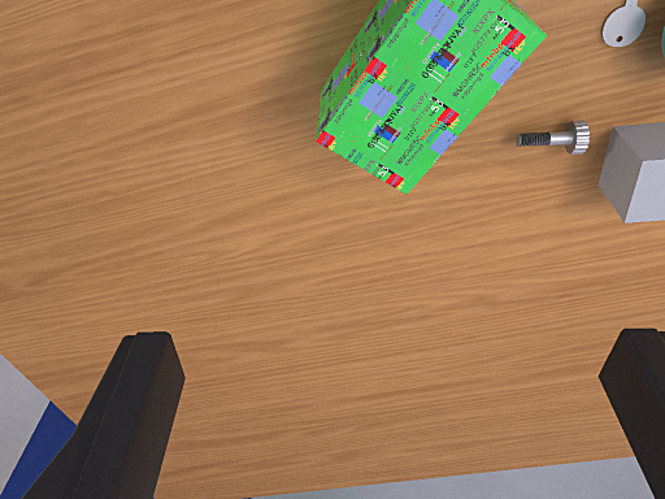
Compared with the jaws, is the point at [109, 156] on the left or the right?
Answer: Left
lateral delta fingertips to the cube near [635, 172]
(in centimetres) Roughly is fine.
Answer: 19 cm right
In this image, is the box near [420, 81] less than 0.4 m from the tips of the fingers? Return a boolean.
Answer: True
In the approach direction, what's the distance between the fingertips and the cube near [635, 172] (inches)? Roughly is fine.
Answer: 9 in
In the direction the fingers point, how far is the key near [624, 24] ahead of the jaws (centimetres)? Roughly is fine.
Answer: 28 cm
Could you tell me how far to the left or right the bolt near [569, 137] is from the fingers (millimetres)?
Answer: 157 mm right
